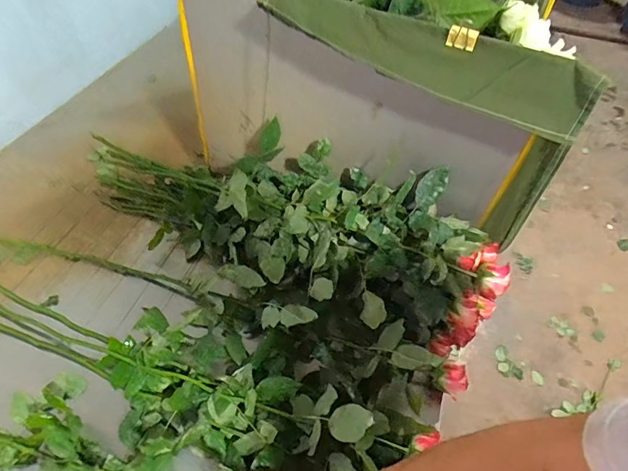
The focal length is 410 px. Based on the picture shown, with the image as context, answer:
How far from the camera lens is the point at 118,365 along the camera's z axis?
55.7cm

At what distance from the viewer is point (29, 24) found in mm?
1025

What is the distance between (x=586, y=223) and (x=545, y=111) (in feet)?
4.943

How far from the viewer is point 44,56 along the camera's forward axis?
106.6cm

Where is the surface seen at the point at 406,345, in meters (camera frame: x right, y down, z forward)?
(0.127, 0.151, 0.568)

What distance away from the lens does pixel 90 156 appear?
86.5 centimetres

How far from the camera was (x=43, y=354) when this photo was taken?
23.31 inches

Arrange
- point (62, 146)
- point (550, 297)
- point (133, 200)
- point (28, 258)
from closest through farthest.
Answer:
1. point (28, 258)
2. point (133, 200)
3. point (62, 146)
4. point (550, 297)

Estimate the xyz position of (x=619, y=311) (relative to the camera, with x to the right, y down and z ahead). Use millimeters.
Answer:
(1106, 274, 1493)

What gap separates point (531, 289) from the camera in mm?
1541

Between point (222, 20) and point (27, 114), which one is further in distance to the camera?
point (27, 114)

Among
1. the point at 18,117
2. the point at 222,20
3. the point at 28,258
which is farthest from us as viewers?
the point at 18,117

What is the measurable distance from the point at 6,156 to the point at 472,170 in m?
0.905

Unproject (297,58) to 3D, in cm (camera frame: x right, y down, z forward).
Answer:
(-2.2, -24.1, 56.1)

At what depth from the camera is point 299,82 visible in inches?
23.38

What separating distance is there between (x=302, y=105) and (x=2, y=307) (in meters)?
0.551

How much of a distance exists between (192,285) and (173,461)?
0.851 ft

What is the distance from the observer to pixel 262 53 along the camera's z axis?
1.886ft

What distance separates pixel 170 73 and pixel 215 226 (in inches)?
22.15

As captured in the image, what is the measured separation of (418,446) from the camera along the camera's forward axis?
494 mm

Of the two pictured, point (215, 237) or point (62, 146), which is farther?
point (62, 146)

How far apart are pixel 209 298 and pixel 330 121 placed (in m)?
0.339

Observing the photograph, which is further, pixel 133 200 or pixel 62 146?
pixel 62 146
